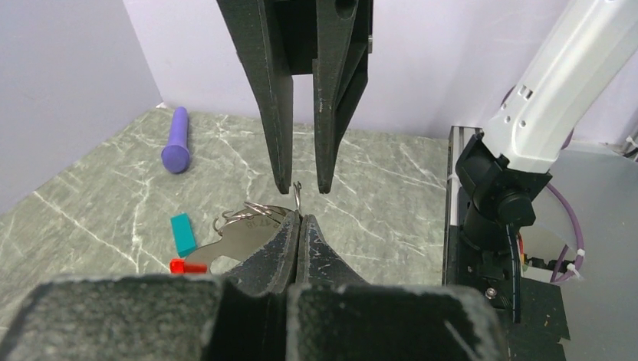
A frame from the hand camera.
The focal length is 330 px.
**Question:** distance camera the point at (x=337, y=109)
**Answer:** I'd say 15.9 centimetres.

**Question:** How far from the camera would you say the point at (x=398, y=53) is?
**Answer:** The camera is 60.4 centimetres from the point at (x=398, y=53).

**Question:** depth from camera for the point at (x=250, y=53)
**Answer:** Somewhere near 14.1 centimetres.

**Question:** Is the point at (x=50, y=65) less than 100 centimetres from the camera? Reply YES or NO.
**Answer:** YES

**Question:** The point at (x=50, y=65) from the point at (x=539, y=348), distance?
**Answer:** Roughly 84.5 centimetres.

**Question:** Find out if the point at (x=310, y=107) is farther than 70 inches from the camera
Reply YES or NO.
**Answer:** NO

